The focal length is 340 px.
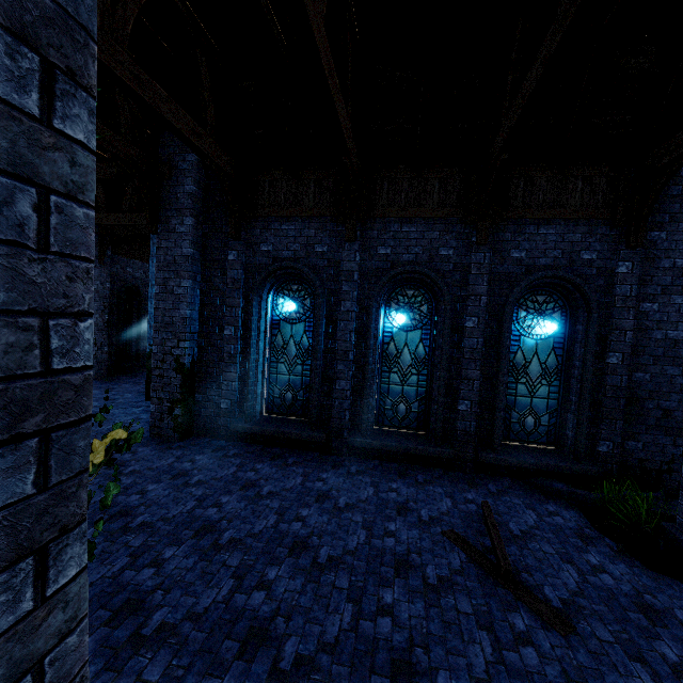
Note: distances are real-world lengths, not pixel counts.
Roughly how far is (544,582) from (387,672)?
2.67 m

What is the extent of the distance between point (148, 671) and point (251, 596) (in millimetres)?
1162

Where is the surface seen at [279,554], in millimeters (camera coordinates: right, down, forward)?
(-883, 3010, 4828)

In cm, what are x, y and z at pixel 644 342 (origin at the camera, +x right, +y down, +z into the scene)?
(649, 1, 732)

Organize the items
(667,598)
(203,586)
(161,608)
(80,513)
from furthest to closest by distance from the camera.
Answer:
(667,598) > (203,586) > (161,608) > (80,513)

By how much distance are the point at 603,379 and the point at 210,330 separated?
943 cm

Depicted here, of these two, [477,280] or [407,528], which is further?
[477,280]

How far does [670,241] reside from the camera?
716cm

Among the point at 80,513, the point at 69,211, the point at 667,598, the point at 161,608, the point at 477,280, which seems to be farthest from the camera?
the point at 477,280

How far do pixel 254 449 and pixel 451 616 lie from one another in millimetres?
5817

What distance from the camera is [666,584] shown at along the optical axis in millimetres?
4723

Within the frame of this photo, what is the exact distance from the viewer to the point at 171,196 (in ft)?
28.2

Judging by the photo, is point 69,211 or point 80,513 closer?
point 69,211

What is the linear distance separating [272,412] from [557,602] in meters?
6.92

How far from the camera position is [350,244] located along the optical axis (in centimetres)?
827

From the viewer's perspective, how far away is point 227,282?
8.88m

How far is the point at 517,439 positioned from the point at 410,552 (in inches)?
180

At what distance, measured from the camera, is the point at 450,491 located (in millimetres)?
7051

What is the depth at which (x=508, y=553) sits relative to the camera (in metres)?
5.18

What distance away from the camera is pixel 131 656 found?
327 cm

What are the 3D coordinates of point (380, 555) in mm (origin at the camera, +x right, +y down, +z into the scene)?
(564, 3096, 4941)

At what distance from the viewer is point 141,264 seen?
18156 millimetres

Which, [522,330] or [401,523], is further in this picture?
[522,330]
